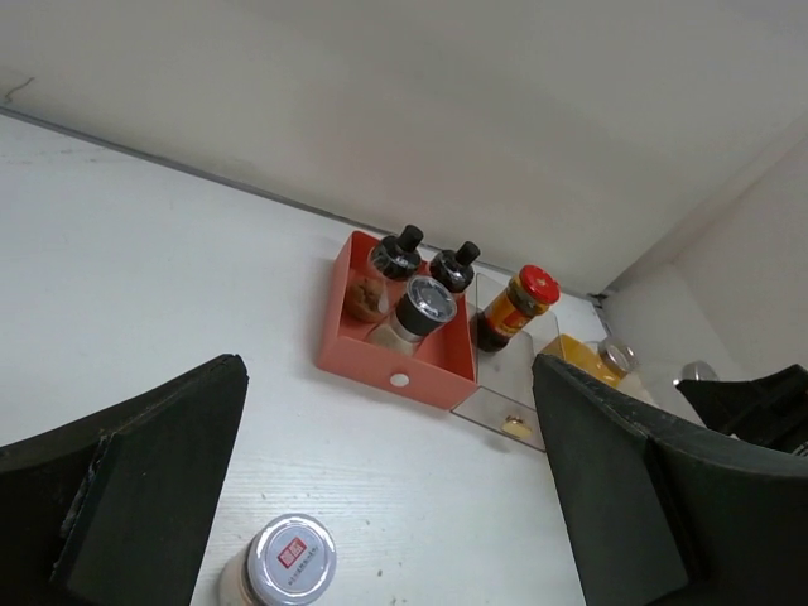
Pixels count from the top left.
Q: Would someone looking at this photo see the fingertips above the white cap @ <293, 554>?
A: Yes.
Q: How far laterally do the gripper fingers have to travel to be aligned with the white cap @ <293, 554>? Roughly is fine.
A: The off-center distance of the white cap @ <293, 554> from the gripper centerline is 7 centimetres left.
